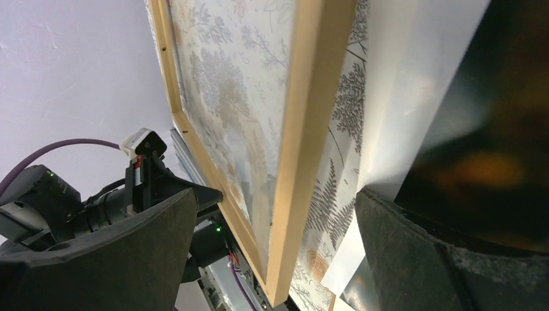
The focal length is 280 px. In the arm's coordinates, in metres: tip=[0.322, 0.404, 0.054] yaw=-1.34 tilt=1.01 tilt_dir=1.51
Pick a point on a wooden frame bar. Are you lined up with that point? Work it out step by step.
Wooden frame bar: at (323, 22)
Going straight down, the gripper lands at: (311, 177)
Gap right in the image ≈ -0.002 m
Gap up in the image ≈ 0.081 m
Image right, in the arm's axes = (cos(yaw), sin(yaw)) = (cos(-1.34), sin(-1.34)) = (0.229, -0.973)
Image up, in the arm's axes = (-sin(yaw), cos(yaw)) = (0.973, 0.229)
Move = gap right * image right + gap up * image up = -0.002 * (0.229, -0.973) + 0.081 * (0.973, 0.229) = (0.078, 0.020) m
New position = tip + move = (0.322, 0.404) + (0.078, 0.020) = (0.400, 0.424) m
Length of the move = sqrt(0.078^2 + 0.020^2) = 0.081 m
Lined up (within 0.02 m)? 0.081 >= 0.02, so no
